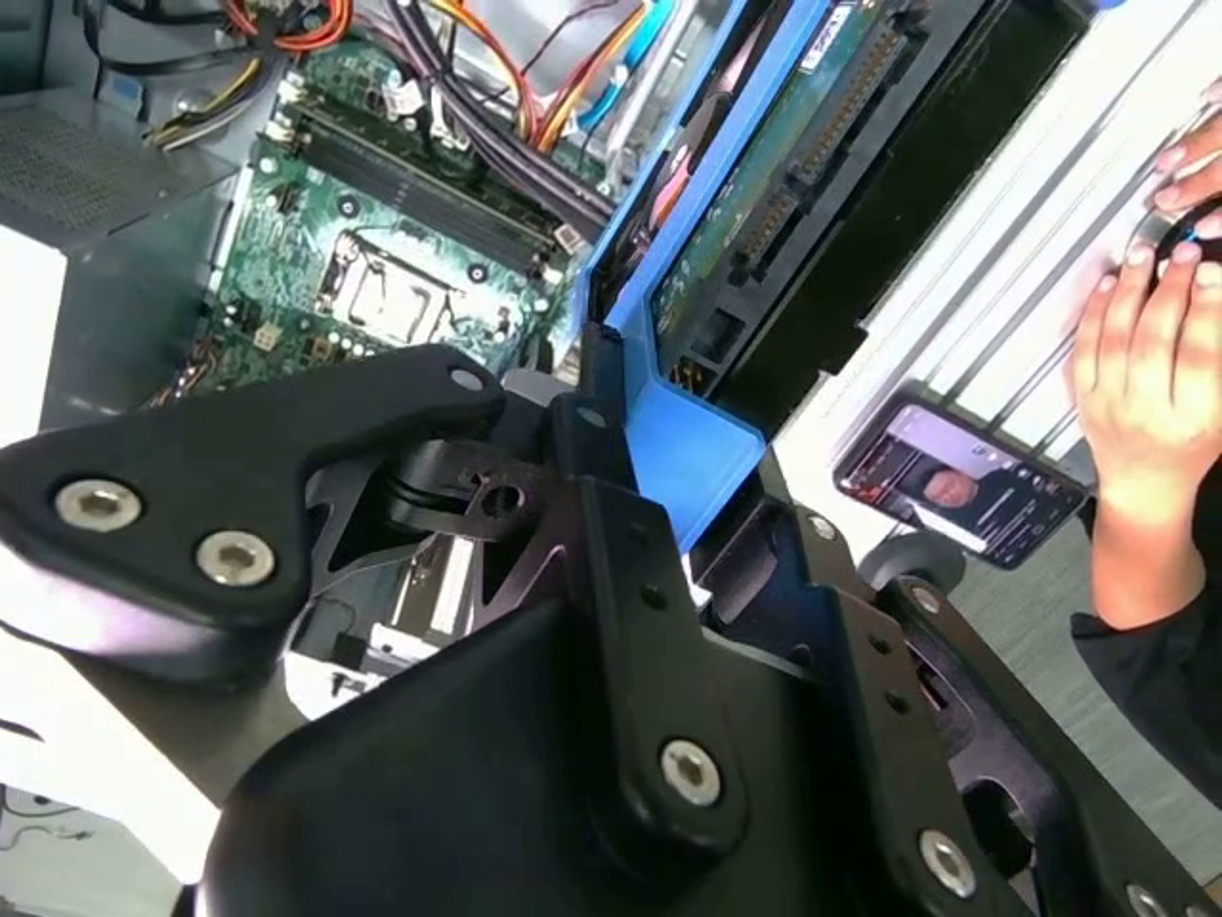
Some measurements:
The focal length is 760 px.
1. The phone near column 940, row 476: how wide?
Maybe 7.4 cm.
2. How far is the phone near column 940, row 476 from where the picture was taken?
Maybe 49.1 cm.
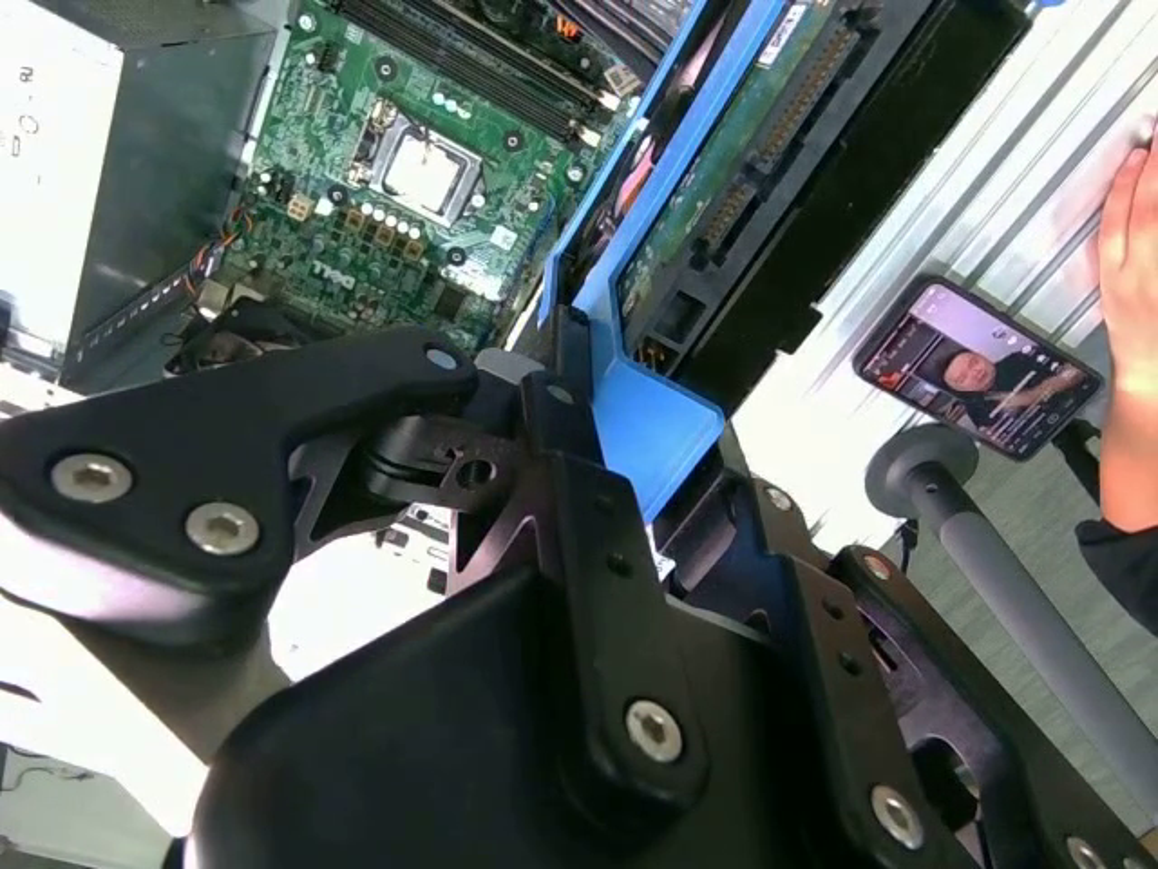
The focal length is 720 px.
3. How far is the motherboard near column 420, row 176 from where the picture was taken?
Maybe 39.6 cm.
